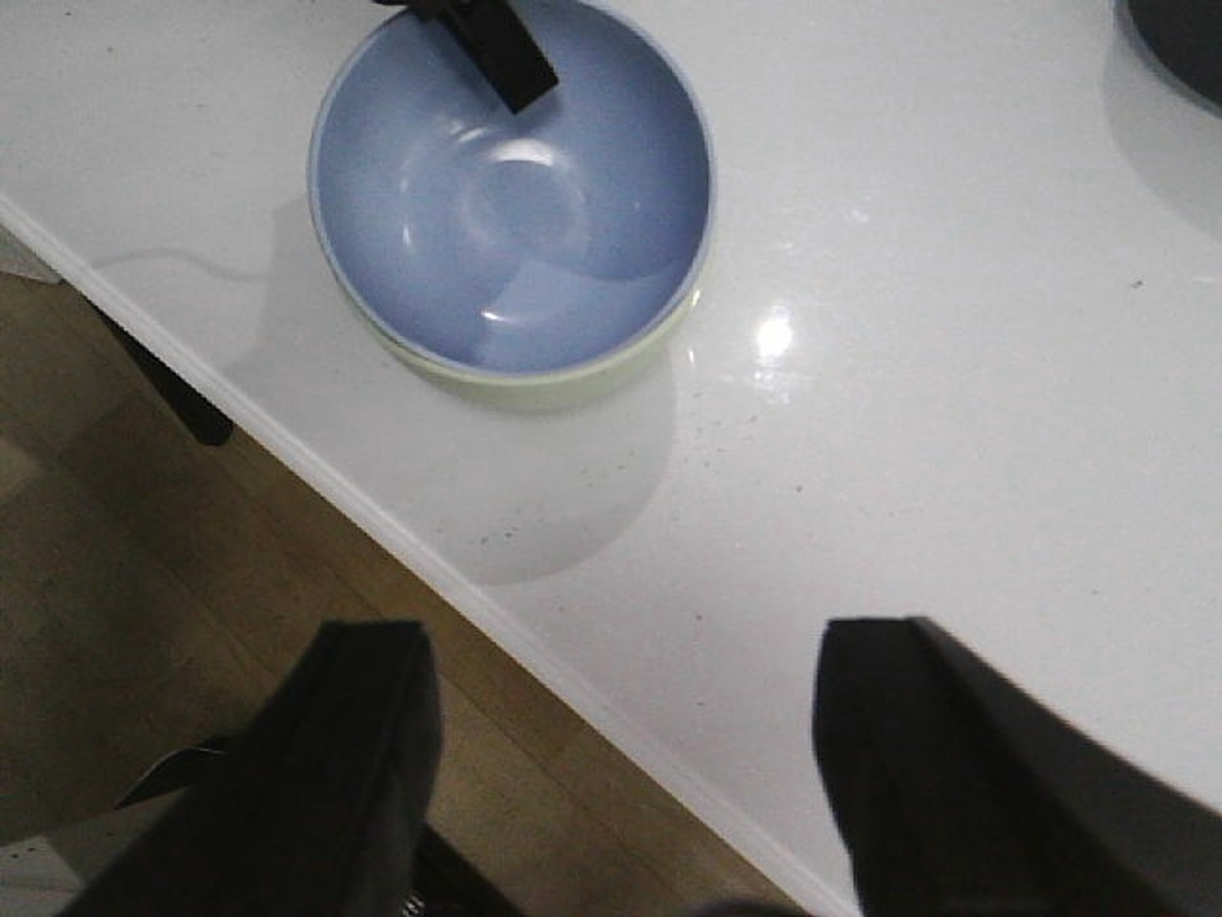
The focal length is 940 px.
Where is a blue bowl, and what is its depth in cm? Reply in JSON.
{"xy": [524, 247], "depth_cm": 36.7}
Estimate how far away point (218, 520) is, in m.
1.14
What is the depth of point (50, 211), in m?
0.41
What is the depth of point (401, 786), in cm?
9.1
